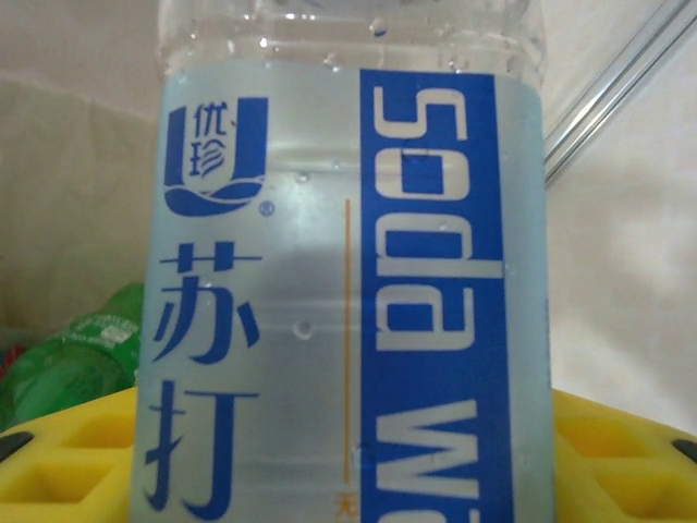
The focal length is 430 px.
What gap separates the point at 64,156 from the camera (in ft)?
0.723

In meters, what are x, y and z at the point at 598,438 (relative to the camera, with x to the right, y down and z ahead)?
(0.039, 0.028, 0.066)

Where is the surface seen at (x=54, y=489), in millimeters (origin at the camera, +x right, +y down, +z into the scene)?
(-39, 31, 56)

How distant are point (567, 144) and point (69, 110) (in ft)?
1.696

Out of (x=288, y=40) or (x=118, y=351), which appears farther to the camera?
(x=118, y=351)

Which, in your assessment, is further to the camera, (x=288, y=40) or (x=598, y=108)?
(x=598, y=108)

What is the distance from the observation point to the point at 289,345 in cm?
5.5

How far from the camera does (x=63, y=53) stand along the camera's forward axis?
8.81 inches

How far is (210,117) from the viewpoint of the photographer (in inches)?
2.37

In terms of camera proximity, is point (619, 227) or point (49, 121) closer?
point (49, 121)

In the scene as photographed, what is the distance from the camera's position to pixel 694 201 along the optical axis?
0.439 meters

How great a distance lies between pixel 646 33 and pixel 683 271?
0.835 feet

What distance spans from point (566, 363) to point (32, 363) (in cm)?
55.9

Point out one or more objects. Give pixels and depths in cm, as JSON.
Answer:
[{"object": "green plastic bottle", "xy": [75, 365], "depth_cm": 18.3}]

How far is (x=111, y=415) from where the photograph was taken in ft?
0.234

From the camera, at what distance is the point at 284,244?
5.7 centimetres

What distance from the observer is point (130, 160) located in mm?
231

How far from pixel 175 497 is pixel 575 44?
494 millimetres
